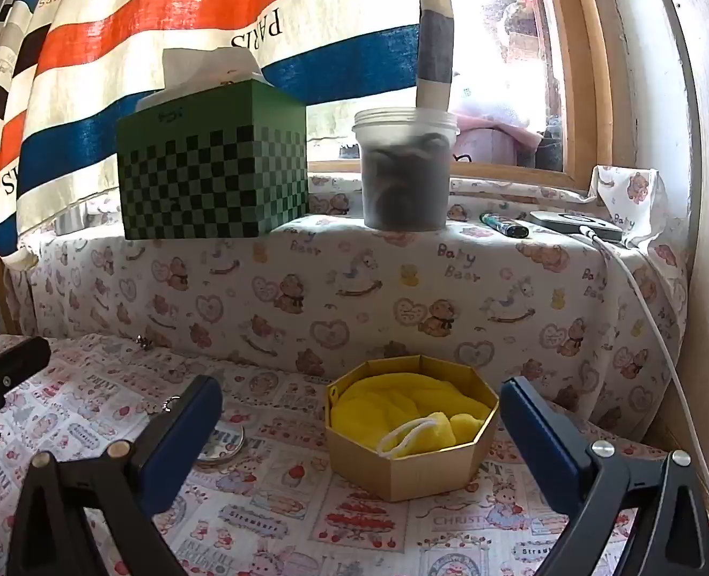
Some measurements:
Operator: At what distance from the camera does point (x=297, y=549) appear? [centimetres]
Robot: 13.8 cm
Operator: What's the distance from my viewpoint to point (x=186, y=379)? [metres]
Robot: 0.297 m
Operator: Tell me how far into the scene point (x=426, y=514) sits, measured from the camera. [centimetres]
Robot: 16.1 cm
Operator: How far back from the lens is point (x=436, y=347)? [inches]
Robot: 11.2 in
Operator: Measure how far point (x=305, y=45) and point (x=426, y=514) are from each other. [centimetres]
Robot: 41.6 cm
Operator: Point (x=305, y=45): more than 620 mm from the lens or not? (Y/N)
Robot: N
